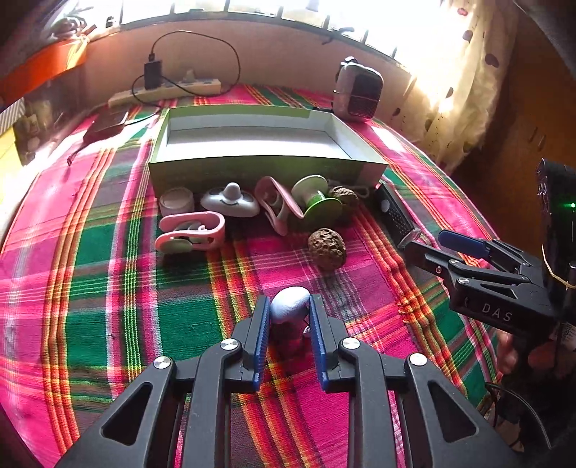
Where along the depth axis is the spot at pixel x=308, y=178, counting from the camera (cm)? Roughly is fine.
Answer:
17 cm
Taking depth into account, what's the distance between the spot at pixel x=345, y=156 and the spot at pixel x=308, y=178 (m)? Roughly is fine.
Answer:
0.14 m
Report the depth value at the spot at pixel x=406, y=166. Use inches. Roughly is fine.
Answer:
13 in
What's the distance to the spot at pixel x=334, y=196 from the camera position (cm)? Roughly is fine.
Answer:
18 cm
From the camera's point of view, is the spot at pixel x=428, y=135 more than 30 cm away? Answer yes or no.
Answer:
Yes
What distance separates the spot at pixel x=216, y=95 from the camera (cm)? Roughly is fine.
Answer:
38 cm
